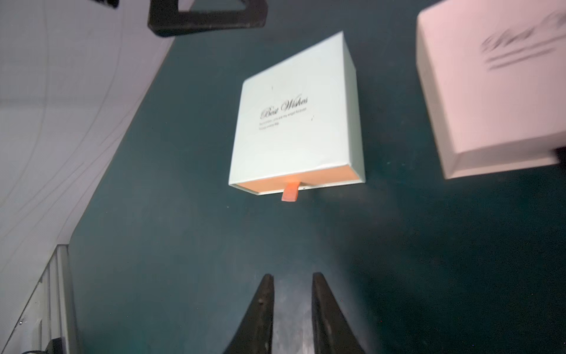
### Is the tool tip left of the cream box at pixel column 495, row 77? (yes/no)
Yes

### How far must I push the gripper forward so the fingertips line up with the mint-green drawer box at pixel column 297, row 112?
Roughly 7.7 centimetres.

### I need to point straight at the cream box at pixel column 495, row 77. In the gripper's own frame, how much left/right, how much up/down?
In the gripper's own frame, pointing the fingers straight at the cream box at pixel column 495, row 77 calls for a shift of 8.5 centimetres to the right and 8.5 centimetres up.

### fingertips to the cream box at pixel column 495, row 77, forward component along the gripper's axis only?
About 3.1 centimetres along the axis.

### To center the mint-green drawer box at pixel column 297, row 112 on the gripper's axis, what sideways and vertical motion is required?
You'd move 0.3 centimetres to the right and 6.3 centimetres up.

